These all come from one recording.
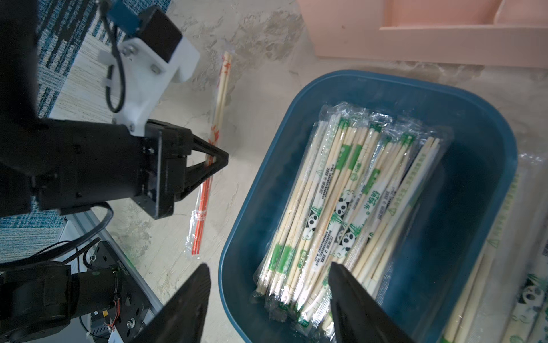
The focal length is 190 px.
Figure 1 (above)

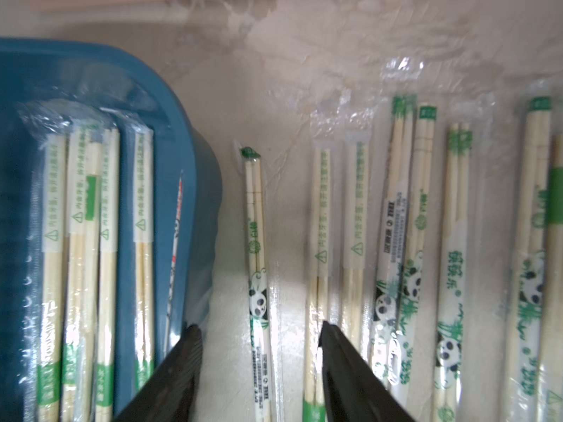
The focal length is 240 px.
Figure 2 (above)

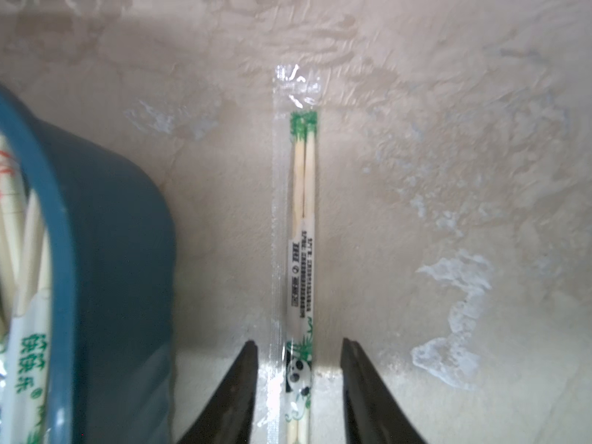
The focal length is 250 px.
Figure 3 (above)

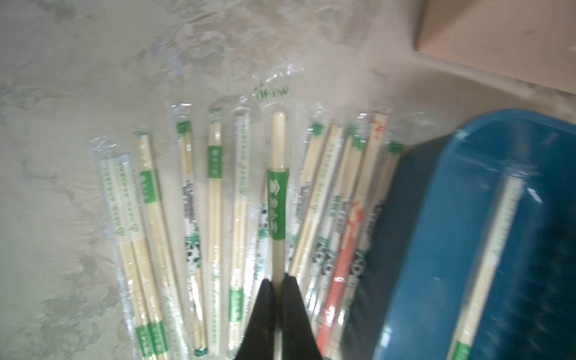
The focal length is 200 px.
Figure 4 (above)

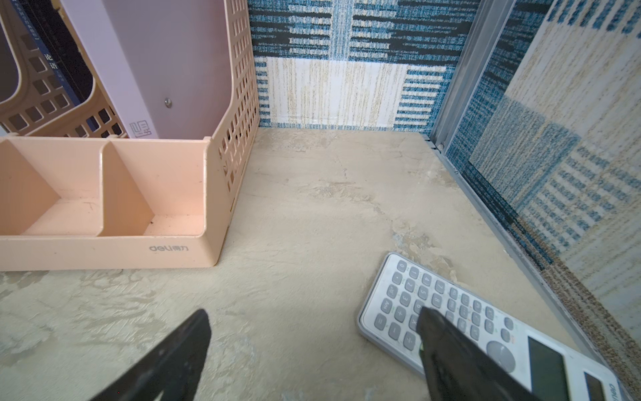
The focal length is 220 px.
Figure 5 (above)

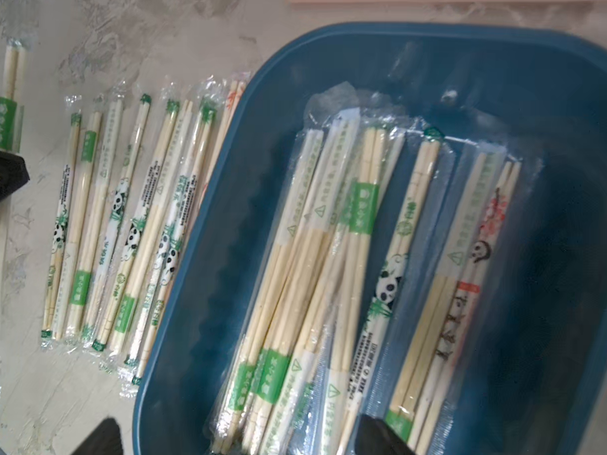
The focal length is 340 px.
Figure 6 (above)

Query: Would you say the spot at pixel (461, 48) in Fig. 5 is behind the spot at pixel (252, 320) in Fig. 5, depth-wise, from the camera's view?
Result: Yes
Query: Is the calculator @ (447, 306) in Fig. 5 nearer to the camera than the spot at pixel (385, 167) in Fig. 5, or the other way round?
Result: The calculator @ (447, 306) in Fig. 5
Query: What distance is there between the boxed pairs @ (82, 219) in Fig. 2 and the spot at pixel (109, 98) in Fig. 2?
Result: 8 cm
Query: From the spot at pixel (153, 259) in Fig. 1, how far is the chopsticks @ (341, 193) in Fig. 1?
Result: 34 cm
